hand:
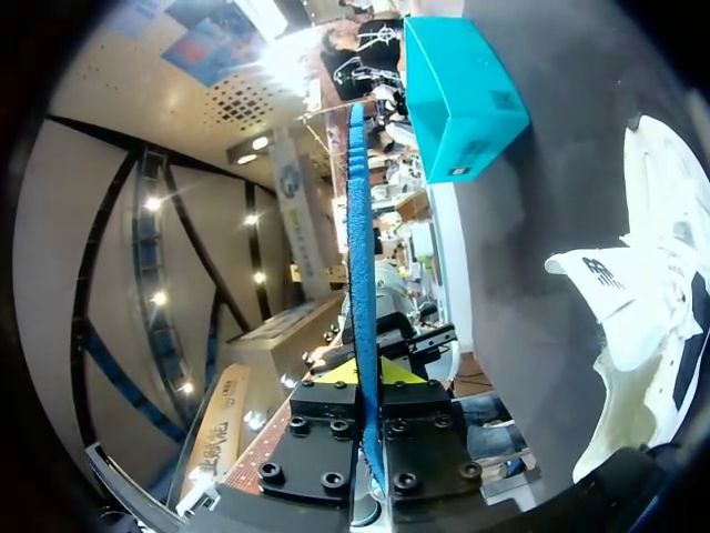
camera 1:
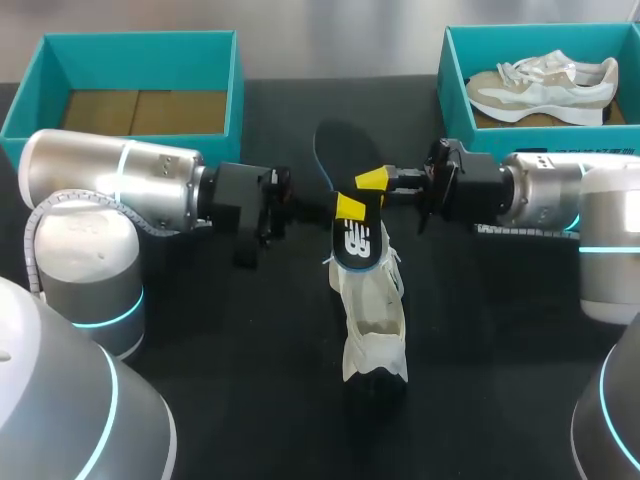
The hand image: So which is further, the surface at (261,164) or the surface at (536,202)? Comparing the surface at (536,202) and the surface at (261,164), the more distant object is the surface at (261,164).
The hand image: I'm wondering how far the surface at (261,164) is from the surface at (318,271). The straight-line distance between the surface at (318,271) and the surface at (261,164) is 3.98 meters.
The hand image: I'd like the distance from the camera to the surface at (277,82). The surface at (277,82) appears at a camera distance of 4.21 meters.
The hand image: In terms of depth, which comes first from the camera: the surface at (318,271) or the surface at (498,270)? Between the surface at (318,271) and the surface at (498,270), the lens is nearest to the surface at (498,270).
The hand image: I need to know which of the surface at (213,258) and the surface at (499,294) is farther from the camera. Between the surface at (213,258) and the surface at (499,294), the one lying at greater depth is the surface at (213,258).
